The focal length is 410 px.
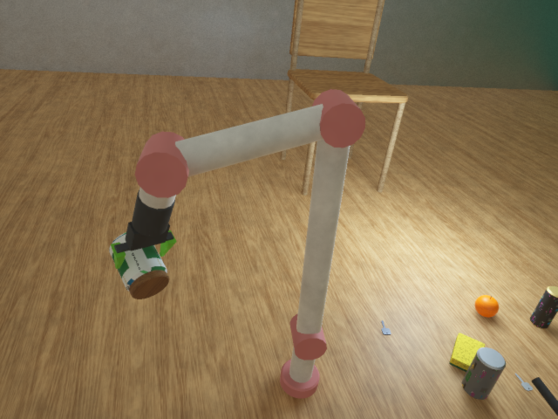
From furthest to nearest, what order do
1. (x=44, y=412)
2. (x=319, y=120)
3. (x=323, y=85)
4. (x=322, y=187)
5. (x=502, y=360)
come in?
(x=323, y=85) → (x=502, y=360) → (x=44, y=412) → (x=322, y=187) → (x=319, y=120)

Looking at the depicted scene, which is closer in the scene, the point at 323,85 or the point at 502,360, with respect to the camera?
the point at 502,360

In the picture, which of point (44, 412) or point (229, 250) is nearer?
point (44, 412)

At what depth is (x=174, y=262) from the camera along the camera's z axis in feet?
4.49

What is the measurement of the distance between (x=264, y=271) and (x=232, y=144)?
82.5cm

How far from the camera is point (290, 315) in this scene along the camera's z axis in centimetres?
121.4

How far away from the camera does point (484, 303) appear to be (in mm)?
1266

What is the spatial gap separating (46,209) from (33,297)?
19.46 inches

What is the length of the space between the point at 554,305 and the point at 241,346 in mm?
929

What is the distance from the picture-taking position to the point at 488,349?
101.5 cm

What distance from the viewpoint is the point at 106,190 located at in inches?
67.69

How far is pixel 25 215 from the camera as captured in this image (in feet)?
4.96

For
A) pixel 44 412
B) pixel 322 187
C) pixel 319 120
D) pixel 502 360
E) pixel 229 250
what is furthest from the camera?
pixel 229 250

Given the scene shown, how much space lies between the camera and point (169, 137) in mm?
611

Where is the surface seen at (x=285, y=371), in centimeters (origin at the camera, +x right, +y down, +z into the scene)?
(1.6, 39.5, 100.4)

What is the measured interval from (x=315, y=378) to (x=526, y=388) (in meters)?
0.56

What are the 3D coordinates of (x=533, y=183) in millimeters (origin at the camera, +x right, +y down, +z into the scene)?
(1377, -139, 2229)

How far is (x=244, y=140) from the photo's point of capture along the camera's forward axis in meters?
0.61

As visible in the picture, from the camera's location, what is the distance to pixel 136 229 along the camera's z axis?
2.233 feet

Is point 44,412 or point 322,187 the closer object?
point 322,187

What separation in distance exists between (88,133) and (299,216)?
1.30 m

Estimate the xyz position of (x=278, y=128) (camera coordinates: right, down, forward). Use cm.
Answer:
(-0.1, -12.2, 62.4)

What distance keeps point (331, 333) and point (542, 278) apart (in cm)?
88.1
